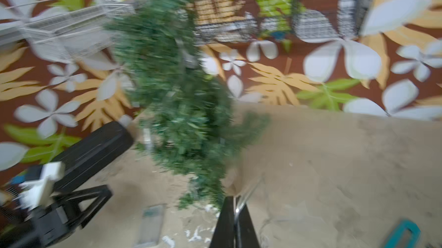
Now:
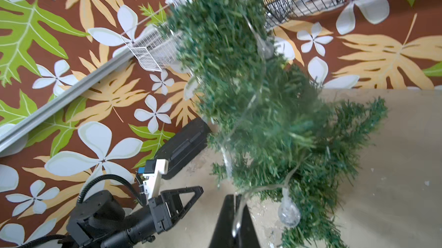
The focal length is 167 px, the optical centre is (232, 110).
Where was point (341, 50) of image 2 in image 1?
[250, 73]
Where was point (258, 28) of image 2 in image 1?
[184, 46]
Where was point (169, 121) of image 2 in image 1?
[73, 124]
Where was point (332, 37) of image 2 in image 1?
[244, 62]
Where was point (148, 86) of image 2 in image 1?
[44, 78]
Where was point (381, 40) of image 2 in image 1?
[273, 71]
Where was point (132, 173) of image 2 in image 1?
[5, 191]
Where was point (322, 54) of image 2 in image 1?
[238, 73]
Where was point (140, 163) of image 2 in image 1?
[18, 176]
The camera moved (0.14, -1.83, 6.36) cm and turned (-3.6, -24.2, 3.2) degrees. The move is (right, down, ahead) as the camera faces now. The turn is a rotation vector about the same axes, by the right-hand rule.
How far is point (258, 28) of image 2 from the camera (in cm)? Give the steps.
In image 1: (184, 46)
Lens distortion: small, but non-square pixels can throw off triangulation
Depth ≈ 16.6 cm
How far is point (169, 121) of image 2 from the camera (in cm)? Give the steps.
In image 1: (73, 124)
Lens distortion: small
With the camera's turn undone = (73, 124) rotated by (3.6, 24.2, -3.2) degrees = (174, 116)
Parallax in x = 174 - 169 = 5 px, too small to triangulate
Depth ≈ 74.7 cm
